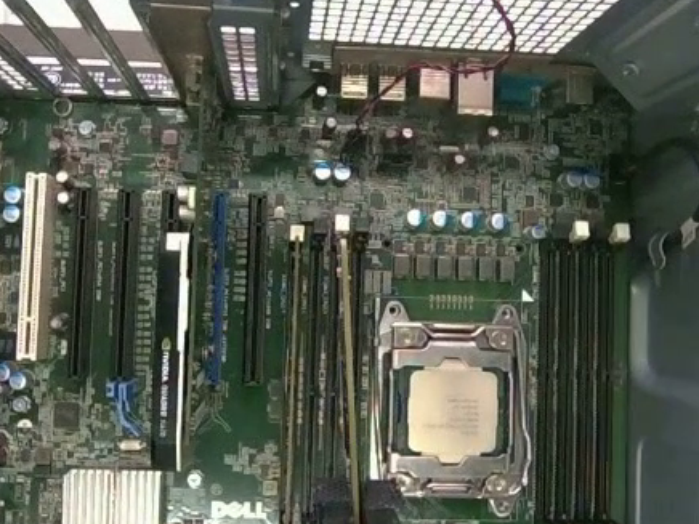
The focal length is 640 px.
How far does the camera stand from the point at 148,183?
0.301 meters

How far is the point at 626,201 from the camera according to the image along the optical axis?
32.9 cm

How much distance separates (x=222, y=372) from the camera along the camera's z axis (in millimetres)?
301

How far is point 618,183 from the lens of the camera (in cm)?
32.9

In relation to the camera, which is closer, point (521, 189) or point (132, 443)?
point (132, 443)

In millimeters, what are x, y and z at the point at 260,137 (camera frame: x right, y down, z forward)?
(-44, -61, 309)

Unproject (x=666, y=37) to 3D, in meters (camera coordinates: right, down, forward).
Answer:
(0.115, -0.082, 0.235)

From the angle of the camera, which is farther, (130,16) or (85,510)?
(85,510)

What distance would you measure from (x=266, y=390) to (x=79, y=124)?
156 mm

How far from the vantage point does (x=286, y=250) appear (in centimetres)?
30.6

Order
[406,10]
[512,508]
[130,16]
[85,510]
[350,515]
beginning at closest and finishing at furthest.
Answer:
[350,515]
[130,16]
[406,10]
[85,510]
[512,508]

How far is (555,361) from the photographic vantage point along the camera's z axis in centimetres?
31.8

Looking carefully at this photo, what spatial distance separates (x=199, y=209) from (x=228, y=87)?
7.2 cm

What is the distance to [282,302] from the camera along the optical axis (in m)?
0.304

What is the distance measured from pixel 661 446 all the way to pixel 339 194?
0.626 ft

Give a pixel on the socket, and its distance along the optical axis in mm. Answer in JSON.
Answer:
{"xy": [449, 415], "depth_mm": 304}

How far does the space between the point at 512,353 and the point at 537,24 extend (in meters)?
0.151

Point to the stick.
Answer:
[350, 403]

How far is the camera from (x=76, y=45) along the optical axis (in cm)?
23.6
